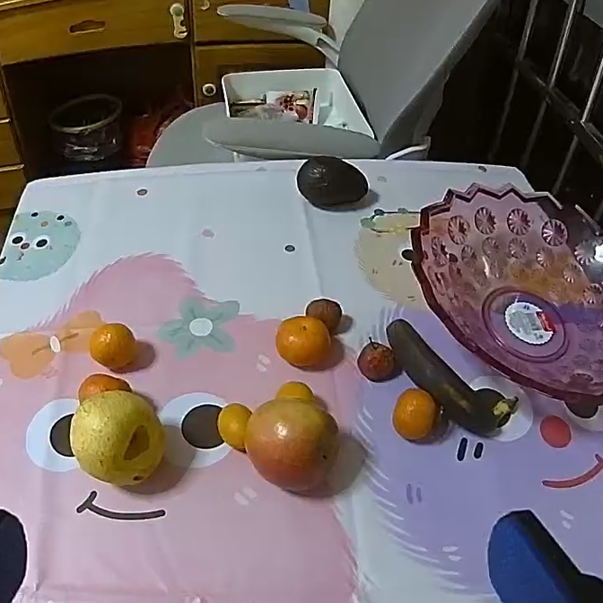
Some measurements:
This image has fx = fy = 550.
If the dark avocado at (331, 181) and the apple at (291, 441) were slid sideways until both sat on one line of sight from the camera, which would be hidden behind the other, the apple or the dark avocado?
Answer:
the dark avocado
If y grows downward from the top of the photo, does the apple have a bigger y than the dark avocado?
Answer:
yes
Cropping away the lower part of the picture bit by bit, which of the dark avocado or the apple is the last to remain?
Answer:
the dark avocado
